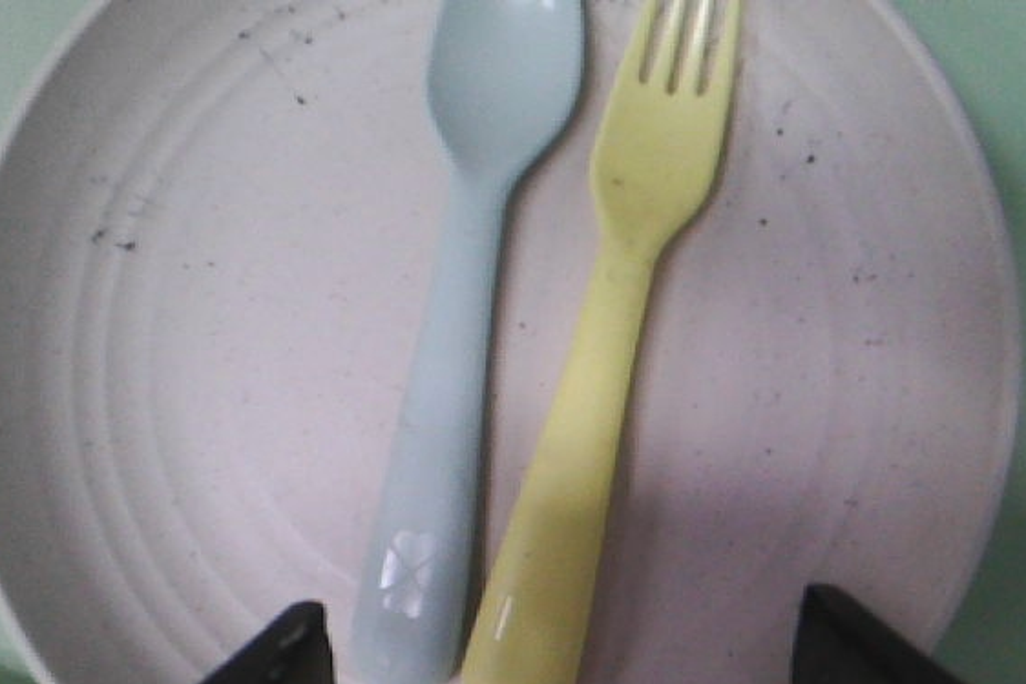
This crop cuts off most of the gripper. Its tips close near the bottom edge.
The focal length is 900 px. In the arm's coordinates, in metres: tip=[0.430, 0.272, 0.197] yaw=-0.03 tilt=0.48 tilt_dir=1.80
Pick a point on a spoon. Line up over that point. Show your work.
Spoon: at (506, 55)
Where the gripper would land: (624, 607)
Error right in the image ≈ -0.019 m
Error up in the image ≈ 0.111 m
Image right, in the arm's axes = (cos(yaw), sin(yaw)) = (cos(-0.03), sin(-0.03)) = (1.000, -0.030)
Image up, in the arm's axes = (-sin(yaw), cos(yaw)) = (0.030, 1.000)
Move = error right · image right + error up · image up = -0.019 · (1.000, -0.030) + 0.111 · (0.030, 1.000) = (-0.016, 0.112) m
Target = tip + move = (0.430, 0.272) + (-0.016, 0.112) = (0.414, 0.384) m
Distance to move = √((-0.016)² + 0.112²) = 0.113 m
Lined up before the move (within 0.02 m)? 0.113 ≥ 0.02, so no
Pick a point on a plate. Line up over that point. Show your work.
Plate: at (214, 205)
Where the gripper would land: (624, 607)
Error right in the image ≈ -0.084 m
Error up in the image ≈ 0.086 m
Image right, in the arm's axes = (cos(yaw), sin(yaw)) = (cos(-0.03), sin(-0.03)) = (1.000, -0.030)
Image up, in the arm's axes = (-sin(yaw), cos(yaw)) = (0.030, 1.000)
Move = error right · image right + error up · image up = -0.084 · (1.000, -0.030) + 0.086 · (0.030, 1.000) = (-0.081, 0.089) m
Target = tip + move = (0.430, 0.272) + (-0.081, 0.089) = (0.349, 0.361) m
Distance to move = √((-0.081)² + 0.089²) = 0.120 m
Lined up before the move (within 0.02 m)? 0.120 ≥ 0.02, so no
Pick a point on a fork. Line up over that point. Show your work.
Fork: at (661, 135)
Where the gripper would land: (624, 607)
Error right in the image ≈ 0.011 m
Error up in the image ≈ 0.095 m
Image right, in the arm's axes = (cos(yaw), sin(yaw)) = (cos(-0.03), sin(-0.03)) = (1.000, -0.030)
Image up, in the arm's axes = (-sin(yaw), cos(yaw)) = (0.030, 1.000)
Move = error right · image right + error up · image up = 0.011 · (1.000, -0.030) + 0.095 · (0.030, 1.000) = (0.014, 0.095) m
Target = tip + move = (0.430, 0.272) + (0.014, 0.095) = (0.444, 0.367) m
Distance to move = √(0.014² + 0.095²) = 0.096 m
Lined up before the move (within 0.02 m)? 0.096 ≥ 0.02, so no
